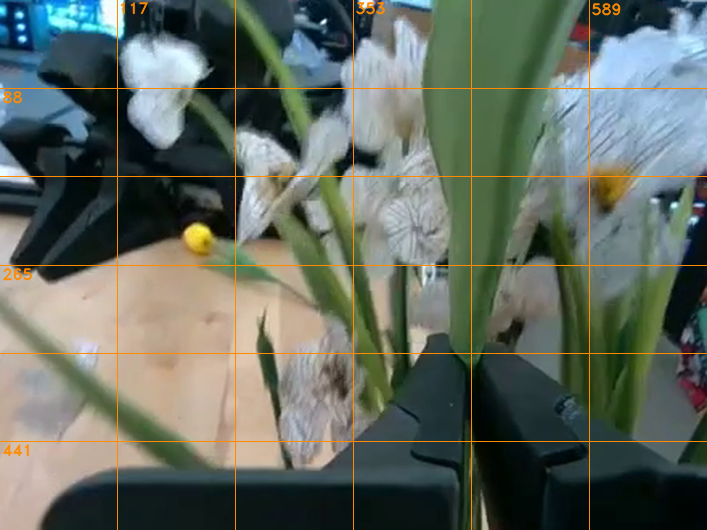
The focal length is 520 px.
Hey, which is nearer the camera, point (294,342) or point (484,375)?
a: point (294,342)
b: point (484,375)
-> b
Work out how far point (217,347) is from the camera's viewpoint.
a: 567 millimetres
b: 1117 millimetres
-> a
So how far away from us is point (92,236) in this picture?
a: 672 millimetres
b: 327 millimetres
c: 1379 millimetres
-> b
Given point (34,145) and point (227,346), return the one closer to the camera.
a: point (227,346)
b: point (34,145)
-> b
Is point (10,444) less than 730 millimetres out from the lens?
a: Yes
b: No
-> a
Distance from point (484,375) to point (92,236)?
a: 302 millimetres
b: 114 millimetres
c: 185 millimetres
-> a
